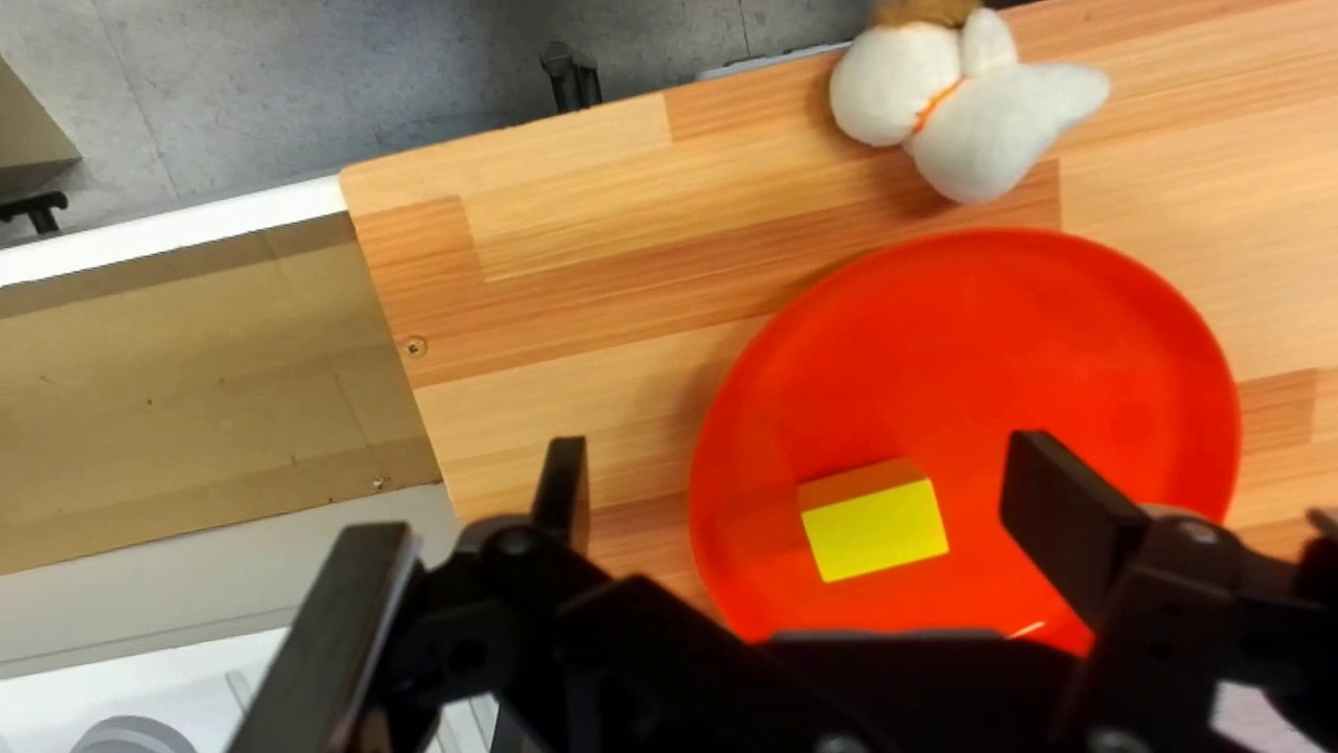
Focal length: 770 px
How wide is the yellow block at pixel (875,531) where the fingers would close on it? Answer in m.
~0.042 meters
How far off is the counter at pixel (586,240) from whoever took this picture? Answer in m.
~0.251 meters
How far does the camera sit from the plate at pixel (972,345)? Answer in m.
~0.263 meters
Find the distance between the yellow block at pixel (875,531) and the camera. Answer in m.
~0.245 meters
